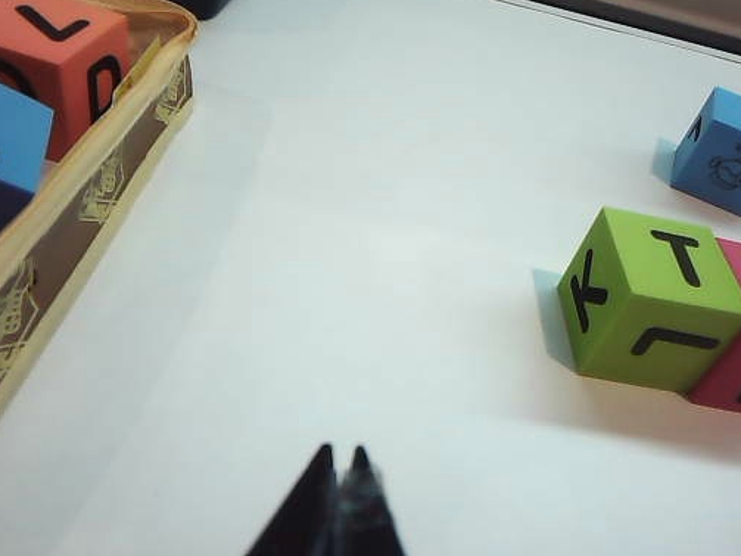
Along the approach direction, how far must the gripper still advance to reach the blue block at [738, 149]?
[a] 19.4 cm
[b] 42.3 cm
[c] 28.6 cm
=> [c] 28.6 cm
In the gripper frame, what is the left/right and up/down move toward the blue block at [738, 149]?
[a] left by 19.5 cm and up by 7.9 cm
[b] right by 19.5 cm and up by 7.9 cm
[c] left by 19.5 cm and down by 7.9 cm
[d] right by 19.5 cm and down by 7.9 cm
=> [d] right by 19.5 cm and down by 7.9 cm
